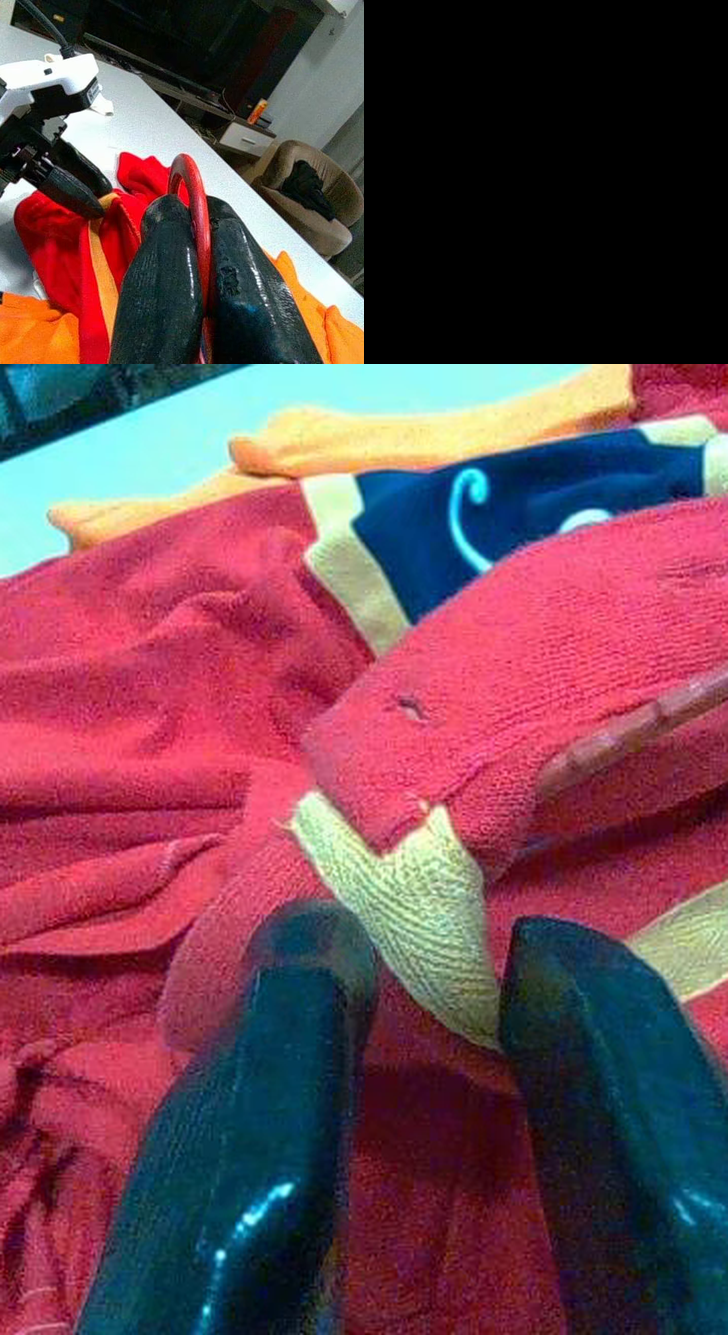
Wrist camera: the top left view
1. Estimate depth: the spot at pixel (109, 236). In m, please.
0.273
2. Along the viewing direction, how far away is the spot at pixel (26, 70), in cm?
20.3
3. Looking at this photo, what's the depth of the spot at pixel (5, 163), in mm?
226
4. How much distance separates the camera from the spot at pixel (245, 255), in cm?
6.4
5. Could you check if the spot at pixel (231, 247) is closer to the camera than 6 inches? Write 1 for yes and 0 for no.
1
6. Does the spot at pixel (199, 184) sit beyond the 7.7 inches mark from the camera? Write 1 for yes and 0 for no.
0
